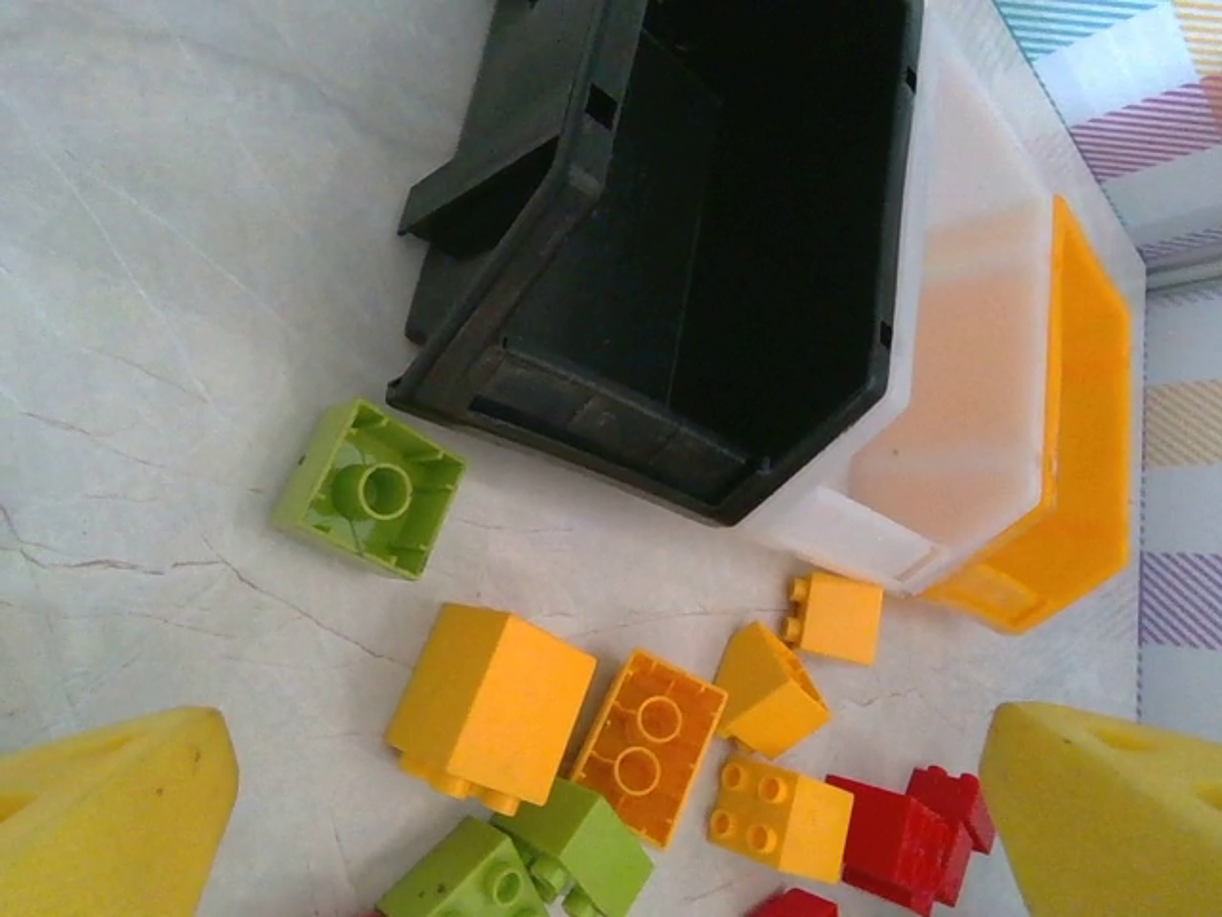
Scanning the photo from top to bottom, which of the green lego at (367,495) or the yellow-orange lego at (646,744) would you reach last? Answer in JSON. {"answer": "the yellow-orange lego"}
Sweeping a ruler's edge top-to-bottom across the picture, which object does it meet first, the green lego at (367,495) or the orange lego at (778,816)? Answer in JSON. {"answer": "the green lego"}
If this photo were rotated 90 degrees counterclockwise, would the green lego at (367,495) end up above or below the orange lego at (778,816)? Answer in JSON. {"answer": "below"}
